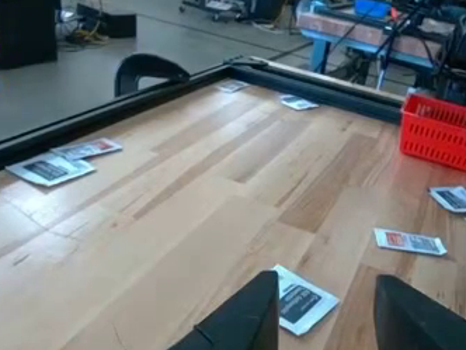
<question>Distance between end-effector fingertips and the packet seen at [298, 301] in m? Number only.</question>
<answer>0.219</answer>
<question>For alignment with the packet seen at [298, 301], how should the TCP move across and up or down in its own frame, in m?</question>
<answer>0.008 left, 0.110 down</answer>
